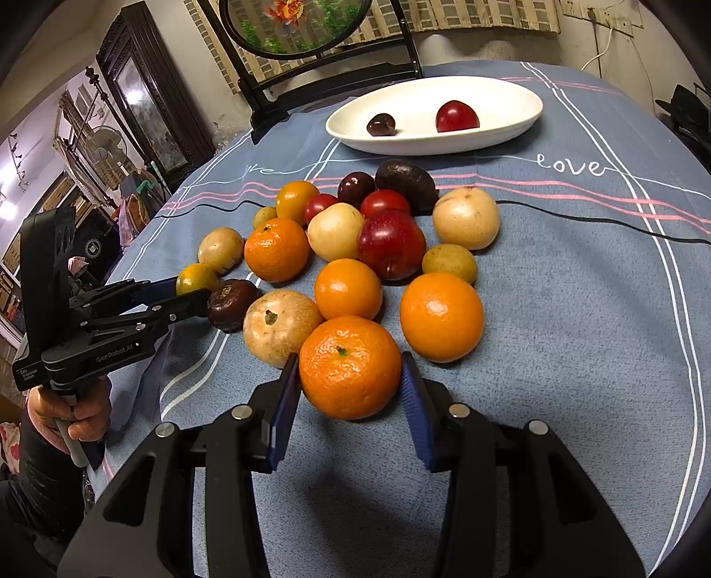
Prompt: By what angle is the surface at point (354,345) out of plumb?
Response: 73°

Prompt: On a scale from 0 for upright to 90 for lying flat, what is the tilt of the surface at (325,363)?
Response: 82°

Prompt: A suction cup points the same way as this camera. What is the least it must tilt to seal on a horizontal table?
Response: 41°

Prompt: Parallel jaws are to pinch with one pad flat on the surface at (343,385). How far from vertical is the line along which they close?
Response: 33°

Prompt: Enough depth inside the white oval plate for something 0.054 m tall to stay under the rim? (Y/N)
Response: N

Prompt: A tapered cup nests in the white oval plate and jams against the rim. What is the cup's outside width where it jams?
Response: 0.242 m

